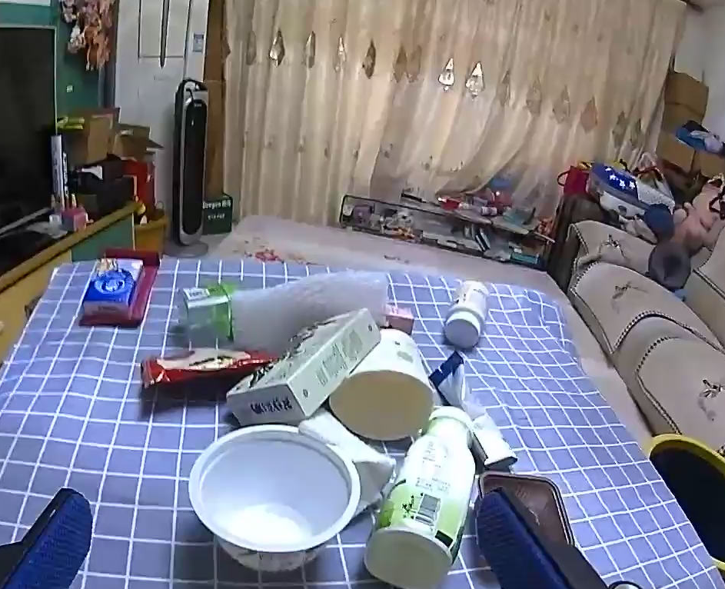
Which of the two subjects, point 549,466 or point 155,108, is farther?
point 155,108

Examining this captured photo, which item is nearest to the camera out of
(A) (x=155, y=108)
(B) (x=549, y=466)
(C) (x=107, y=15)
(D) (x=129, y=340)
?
(B) (x=549, y=466)

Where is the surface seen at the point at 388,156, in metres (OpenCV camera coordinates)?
(0.183, -0.865, 2.889)

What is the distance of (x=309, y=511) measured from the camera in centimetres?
26.8

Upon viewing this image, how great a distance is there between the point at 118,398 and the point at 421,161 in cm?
278.5

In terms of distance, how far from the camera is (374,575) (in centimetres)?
24.5

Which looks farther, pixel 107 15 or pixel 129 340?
pixel 107 15

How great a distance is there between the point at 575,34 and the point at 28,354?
313.7 centimetres

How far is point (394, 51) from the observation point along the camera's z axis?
2.607m

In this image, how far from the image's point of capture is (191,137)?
2230mm

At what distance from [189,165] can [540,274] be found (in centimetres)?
196.6

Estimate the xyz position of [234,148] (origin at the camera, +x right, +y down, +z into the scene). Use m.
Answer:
(-0.768, -0.934, 2.806)

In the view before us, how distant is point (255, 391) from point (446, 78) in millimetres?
2789

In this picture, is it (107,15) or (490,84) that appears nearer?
(107,15)

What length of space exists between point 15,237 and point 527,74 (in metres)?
2.820

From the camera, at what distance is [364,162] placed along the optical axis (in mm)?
2880

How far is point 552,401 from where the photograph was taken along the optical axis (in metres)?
0.453

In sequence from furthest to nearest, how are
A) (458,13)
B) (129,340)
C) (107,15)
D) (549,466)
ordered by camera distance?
(458,13), (107,15), (129,340), (549,466)

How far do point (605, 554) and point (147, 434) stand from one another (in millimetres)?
360

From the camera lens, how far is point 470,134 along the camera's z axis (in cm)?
279.6

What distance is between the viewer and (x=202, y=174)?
2.358 m

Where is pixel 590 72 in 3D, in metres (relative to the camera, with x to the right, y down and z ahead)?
(1.470, -1.417, 2.497)

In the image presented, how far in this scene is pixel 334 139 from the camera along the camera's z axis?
9.243 feet
